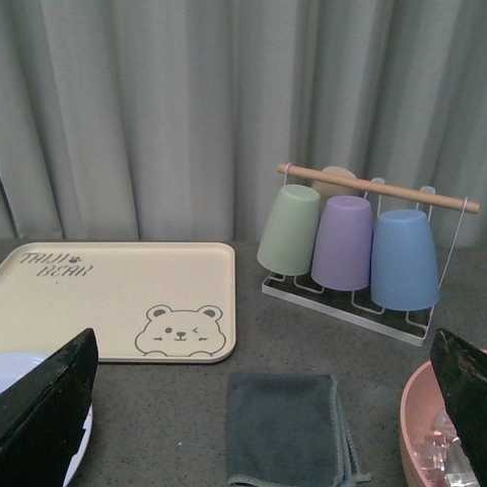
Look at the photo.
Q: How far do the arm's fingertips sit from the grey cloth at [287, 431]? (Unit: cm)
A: 34.2
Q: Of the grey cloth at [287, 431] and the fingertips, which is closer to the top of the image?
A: the fingertips
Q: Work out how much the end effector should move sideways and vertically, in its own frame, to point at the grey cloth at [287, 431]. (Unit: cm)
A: right by 5.4; down by 28.6
